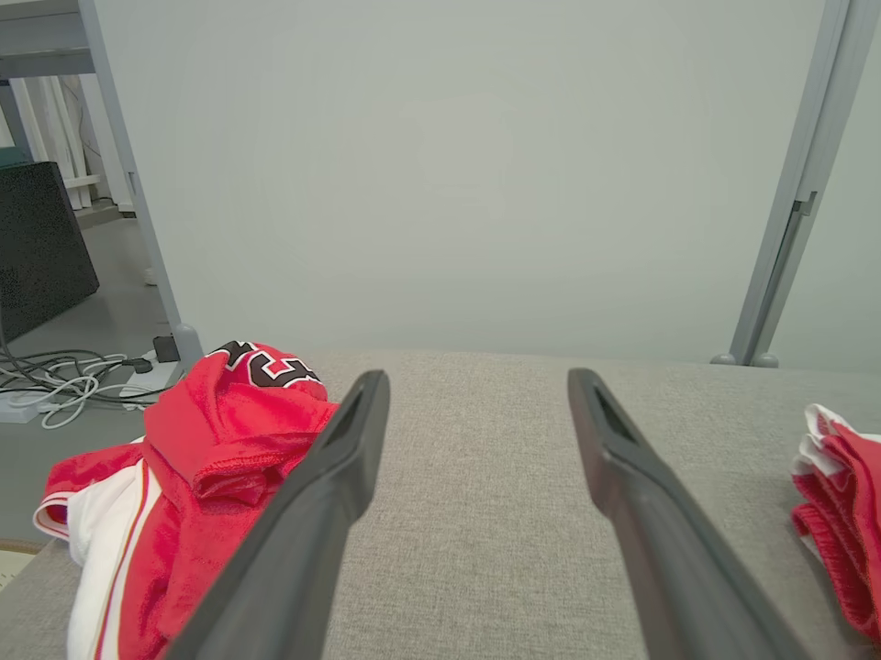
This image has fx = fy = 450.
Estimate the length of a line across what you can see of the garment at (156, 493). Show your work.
Actual size ≈ 19.9 cm
Edges: (73, 611), (262, 344)
Apparent size = √((262 - 73)² + (611 - 344)²) = 327 px
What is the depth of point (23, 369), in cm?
111.6
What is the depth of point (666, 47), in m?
0.56
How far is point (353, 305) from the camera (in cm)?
78.1
